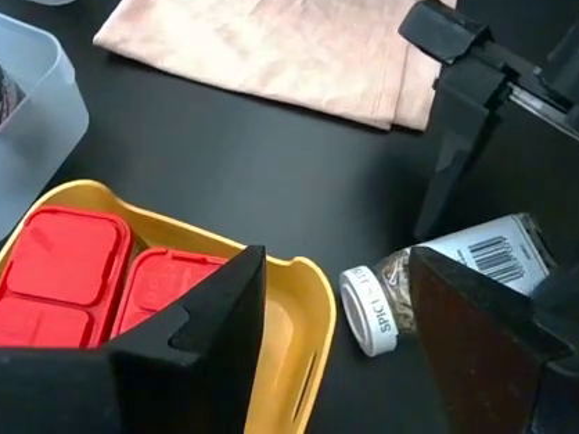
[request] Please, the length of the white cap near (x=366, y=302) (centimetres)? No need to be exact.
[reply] That's around 4 cm.
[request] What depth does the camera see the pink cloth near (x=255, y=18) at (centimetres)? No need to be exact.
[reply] 34 cm from the camera.
